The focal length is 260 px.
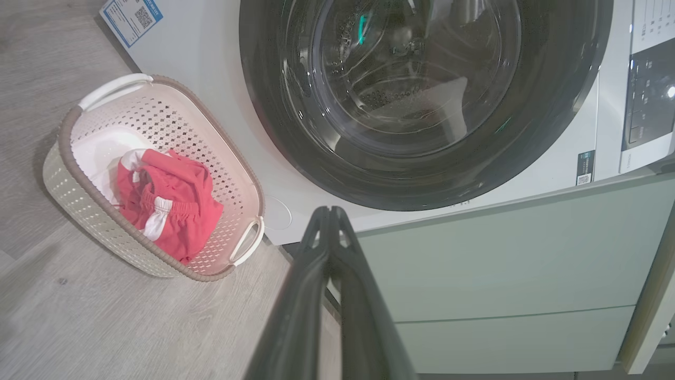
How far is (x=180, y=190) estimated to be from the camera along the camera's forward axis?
41.2 centimetres

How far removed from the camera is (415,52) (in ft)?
1.312

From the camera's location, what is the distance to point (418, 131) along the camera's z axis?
46.0cm

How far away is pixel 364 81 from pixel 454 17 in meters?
0.159

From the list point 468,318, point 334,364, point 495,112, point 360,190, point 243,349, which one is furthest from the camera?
point 334,364

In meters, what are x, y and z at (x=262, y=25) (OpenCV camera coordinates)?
(-0.109, -0.254, 0.366)

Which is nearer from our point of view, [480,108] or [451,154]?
[480,108]

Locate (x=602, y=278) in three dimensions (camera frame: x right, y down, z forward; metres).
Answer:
(0.622, 0.184, 0.576)

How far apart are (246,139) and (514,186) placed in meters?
0.523

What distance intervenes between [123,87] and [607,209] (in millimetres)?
838

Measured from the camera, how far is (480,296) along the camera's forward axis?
706 mm

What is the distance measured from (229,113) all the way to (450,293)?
0.714 meters

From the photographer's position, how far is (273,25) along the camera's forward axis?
0.366 metres

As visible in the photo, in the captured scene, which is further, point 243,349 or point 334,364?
point 334,364

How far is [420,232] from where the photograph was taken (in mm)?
602

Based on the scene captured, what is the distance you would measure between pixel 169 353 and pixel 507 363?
41.50 inches

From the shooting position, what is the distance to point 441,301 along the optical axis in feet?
2.473

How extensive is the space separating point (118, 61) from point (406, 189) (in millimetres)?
606

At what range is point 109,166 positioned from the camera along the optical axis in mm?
410

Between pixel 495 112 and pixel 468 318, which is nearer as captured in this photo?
pixel 495 112

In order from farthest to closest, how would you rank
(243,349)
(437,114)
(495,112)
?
(243,349), (437,114), (495,112)

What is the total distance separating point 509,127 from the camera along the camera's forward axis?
15.30 inches

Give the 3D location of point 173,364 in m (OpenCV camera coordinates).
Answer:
(-0.292, 0.292, 0.443)
